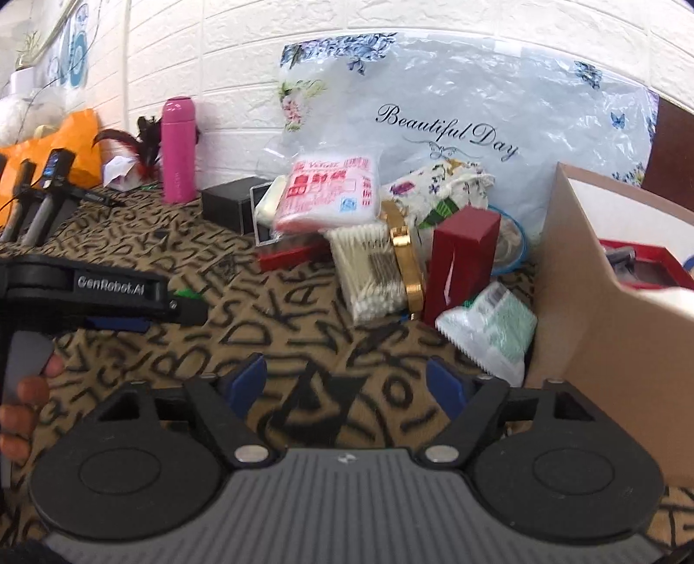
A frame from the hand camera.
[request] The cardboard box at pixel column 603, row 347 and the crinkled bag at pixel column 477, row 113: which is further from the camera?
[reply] the crinkled bag
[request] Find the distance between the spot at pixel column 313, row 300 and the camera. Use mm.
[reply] 261 millimeters
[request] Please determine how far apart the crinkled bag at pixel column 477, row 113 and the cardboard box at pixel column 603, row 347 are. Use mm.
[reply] 294 millimeters
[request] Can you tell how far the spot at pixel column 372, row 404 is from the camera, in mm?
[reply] 178 millimeters
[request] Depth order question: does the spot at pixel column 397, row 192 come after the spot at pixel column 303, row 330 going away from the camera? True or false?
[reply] true
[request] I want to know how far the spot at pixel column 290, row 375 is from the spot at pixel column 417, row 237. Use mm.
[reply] 157 millimeters
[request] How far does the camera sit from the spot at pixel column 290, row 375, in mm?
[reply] 197 millimeters
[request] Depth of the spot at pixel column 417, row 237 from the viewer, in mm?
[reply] 274 millimeters
